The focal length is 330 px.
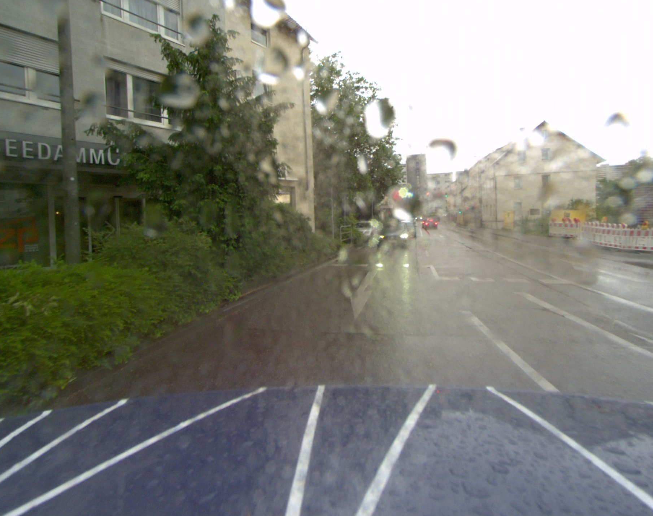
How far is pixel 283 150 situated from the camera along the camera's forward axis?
1597 centimetres

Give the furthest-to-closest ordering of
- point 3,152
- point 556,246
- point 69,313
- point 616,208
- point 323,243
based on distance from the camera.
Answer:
point 616,208, point 556,246, point 323,243, point 3,152, point 69,313

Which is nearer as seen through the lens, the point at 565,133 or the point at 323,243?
the point at 323,243

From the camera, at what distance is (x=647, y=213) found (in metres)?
25.9

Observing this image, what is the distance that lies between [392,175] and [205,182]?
80.9ft

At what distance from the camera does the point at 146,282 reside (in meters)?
4.72

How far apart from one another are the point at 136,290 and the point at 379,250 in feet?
49.6

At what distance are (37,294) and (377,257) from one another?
13214 mm

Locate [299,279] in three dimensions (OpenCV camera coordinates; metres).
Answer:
(-0.78, 0.58, 9.41)

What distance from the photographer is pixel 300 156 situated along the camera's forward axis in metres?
17.0

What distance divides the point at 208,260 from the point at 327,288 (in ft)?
10.9

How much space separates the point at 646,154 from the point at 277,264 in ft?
307

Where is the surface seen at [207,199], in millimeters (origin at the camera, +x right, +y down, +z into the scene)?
(-2198, -1079, 5956)

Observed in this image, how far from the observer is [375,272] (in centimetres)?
1094

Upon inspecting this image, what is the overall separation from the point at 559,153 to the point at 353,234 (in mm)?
29583

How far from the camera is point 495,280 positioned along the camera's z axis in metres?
9.39

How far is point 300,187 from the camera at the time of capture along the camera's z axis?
671 inches

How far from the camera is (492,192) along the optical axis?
3996cm

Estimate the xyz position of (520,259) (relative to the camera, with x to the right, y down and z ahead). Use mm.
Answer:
(21599, 31, 37163)

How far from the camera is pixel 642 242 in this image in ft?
47.0

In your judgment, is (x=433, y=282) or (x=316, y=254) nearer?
(x=433, y=282)

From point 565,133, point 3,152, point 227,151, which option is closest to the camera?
point 227,151

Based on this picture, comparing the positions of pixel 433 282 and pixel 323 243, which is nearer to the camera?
pixel 433 282
